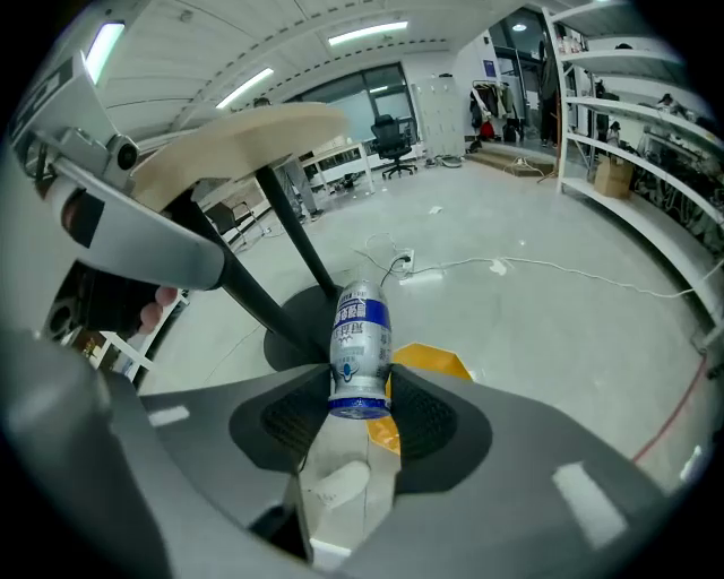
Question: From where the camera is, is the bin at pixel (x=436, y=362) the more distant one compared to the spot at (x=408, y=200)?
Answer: no

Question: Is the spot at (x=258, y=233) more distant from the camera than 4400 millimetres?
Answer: no

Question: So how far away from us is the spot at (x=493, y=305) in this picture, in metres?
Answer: approx. 0.632 metres

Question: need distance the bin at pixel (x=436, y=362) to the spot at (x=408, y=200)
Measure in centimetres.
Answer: approx. 177.2 centimetres

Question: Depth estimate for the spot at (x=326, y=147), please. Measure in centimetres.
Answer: approx. 198.6 centimetres

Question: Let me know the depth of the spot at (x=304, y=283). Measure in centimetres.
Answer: approx. 114.9 centimetres

